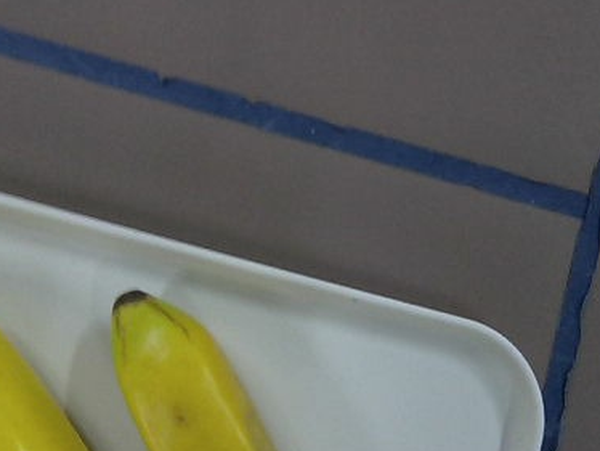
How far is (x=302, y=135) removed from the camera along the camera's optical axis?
0.276 m

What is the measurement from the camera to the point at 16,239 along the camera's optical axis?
27.1 centimetres

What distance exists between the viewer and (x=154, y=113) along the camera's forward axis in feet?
0.911

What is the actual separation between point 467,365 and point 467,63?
0.368 feet

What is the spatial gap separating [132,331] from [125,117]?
0.081 metres

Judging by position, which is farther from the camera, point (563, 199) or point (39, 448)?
point (563, 199)

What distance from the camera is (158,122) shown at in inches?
10.92

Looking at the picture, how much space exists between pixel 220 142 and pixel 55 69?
6.4 centimetres

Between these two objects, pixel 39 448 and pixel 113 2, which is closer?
pixel 39 448

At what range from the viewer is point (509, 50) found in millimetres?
279

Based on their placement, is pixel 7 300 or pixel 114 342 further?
pixel 7 300

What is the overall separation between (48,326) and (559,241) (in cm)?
18.5

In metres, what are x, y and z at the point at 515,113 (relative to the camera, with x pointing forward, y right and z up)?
(0.276, 0.081, 0.042)

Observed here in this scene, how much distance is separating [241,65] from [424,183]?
0.080m

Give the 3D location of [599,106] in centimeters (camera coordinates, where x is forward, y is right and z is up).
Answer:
(27.6, 11.3, 4.5)

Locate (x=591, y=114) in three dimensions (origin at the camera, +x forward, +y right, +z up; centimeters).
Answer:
(27.6, 11.0, 4.2)

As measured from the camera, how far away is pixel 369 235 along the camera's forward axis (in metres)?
0.271

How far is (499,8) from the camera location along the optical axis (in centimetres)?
28.1

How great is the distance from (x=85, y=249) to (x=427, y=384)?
0.425 feet

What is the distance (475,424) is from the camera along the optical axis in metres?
0.258

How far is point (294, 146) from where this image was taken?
276 millimetres
